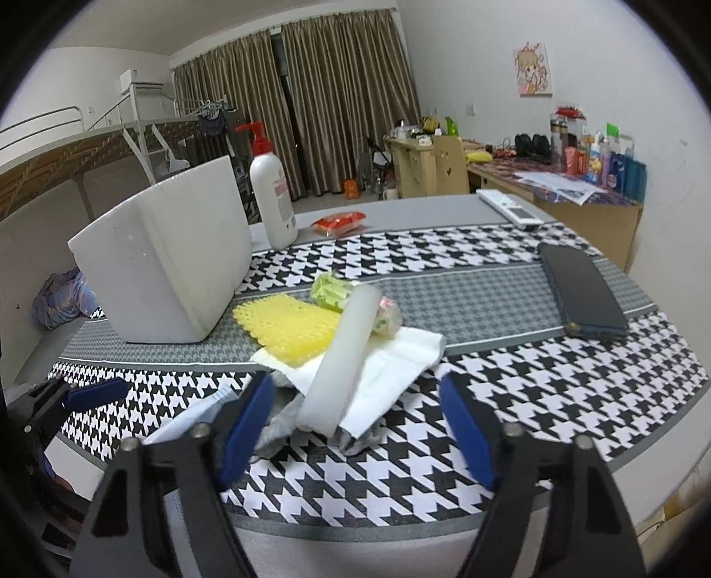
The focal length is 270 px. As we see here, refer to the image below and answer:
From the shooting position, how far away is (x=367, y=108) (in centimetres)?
297.4

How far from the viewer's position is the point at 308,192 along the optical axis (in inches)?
148.11

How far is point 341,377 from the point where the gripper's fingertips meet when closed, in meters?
0.031

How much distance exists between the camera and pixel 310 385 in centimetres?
15.7

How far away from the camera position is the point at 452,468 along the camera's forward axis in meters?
0.125

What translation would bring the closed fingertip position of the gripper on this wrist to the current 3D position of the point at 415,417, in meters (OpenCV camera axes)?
(0.036, 0.035, 0.028)

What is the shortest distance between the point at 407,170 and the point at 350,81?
1814 millimetres

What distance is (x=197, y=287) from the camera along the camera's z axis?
238 millimetres

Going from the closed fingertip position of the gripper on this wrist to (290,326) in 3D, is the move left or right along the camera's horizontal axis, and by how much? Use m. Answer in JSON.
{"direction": "left", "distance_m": 0.049}

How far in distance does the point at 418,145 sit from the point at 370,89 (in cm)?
217.2

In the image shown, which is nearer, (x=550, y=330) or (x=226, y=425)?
(x=226, y=425)

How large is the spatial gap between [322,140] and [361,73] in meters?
1.133

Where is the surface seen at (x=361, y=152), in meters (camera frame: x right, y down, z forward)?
(0.070, -2.044, 3.316)

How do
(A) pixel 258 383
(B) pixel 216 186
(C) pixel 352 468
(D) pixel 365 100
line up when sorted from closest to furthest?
(A) pixel 258 383, (C) pixel 352 468, (B) pixel 216 186, (D) pixel 365 100

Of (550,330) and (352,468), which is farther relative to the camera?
(550,330)

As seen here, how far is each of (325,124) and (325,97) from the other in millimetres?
406

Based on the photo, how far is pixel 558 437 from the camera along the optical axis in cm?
11.9

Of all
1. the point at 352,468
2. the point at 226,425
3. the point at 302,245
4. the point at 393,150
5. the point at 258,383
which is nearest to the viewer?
the point at 226,425

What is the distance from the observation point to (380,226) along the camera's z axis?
414mm

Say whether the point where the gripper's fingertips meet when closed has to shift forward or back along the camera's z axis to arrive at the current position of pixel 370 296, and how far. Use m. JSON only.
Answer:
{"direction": "forward", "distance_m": 0.066}

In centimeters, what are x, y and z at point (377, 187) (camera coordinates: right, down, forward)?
(25.8, -137.2, 304.7)

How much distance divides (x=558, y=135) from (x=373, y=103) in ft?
10.014

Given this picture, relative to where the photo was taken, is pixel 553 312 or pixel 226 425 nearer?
pixel 226 425

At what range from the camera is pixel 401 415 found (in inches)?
6.34

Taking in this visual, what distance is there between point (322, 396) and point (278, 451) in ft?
0.165

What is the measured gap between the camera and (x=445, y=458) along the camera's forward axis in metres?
0.131

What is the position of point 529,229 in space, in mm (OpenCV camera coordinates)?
(267, -113, 349)
